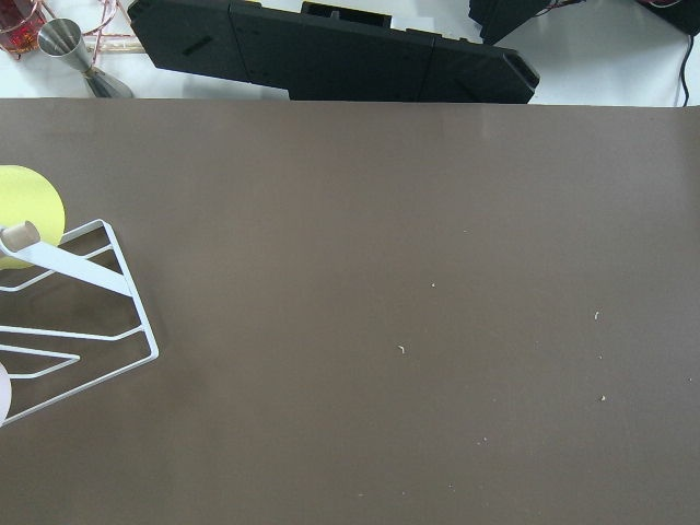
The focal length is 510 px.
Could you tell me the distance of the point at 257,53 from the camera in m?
0.51

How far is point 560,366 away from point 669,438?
0.357ft

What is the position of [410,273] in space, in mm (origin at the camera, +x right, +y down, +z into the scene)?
(54, 8, 458)

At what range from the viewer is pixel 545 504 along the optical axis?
0.42 m

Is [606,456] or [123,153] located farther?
[123,153]

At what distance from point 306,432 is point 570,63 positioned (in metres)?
0.53

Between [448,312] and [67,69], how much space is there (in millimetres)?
522

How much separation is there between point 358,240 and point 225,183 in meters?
0.13

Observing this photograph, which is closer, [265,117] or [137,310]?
[137,310]

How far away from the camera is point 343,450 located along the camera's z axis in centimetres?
42.6

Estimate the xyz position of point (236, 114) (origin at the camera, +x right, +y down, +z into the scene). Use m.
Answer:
(-0.108, -0.144, 0.484)

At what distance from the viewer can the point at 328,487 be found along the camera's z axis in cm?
42.0

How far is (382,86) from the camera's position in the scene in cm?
52.3

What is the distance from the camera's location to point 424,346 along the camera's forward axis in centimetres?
44.5

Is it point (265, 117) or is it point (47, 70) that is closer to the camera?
point (265, 117)

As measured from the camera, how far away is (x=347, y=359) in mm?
442

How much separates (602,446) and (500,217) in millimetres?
216

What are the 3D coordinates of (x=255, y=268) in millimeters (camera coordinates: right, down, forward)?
(-85, 3, 455)

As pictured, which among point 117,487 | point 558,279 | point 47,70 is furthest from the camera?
point 47,70

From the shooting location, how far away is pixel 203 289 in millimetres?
451

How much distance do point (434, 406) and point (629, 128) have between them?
1.070ft

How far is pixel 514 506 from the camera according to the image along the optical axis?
0.42m

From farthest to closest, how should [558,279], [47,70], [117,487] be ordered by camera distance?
[47,70], [558,279], [117,487]
